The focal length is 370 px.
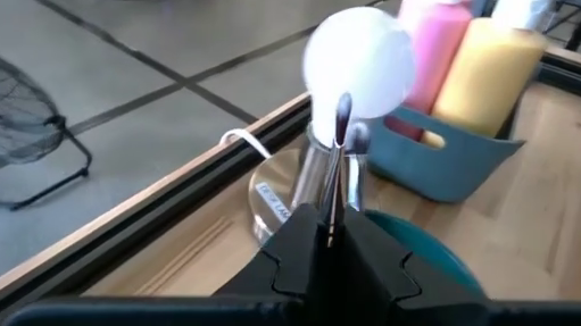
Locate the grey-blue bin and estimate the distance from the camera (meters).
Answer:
[463,161], 0.265 meters

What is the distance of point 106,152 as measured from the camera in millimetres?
1570

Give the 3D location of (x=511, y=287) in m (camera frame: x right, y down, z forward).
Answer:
(0.152, 0.086, 0.249)

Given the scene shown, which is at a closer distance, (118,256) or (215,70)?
(118,256)

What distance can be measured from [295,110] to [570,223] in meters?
0.260

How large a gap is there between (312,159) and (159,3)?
127.33 inches

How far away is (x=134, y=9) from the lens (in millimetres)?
2828

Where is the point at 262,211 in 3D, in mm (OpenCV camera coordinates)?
(-19, 33, 251)

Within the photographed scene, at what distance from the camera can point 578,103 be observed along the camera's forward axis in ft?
1.560

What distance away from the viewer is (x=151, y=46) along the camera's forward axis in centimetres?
239.2

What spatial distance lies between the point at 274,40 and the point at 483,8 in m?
1.560

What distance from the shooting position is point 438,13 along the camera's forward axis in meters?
0.247

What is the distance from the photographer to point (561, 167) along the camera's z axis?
0.363m

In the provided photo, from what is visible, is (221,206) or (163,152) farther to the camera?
(163,152)

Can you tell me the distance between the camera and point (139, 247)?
239mm

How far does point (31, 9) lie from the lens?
8.627ft

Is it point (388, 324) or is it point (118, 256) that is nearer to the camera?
point (388, 324)

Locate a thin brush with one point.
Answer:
(334, 167)

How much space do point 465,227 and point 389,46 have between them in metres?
0.177
